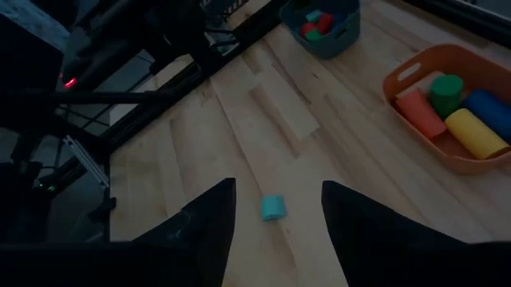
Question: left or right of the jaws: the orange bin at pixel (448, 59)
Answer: right

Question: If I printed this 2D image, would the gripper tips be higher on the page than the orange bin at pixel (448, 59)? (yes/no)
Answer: no

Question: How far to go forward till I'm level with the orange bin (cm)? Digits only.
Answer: 25.0

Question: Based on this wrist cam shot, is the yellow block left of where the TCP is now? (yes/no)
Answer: no

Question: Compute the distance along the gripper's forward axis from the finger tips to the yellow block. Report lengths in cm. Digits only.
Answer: 17.5

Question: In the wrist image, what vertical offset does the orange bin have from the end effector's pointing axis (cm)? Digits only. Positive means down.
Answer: -4.3

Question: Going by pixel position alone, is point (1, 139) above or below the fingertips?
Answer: above

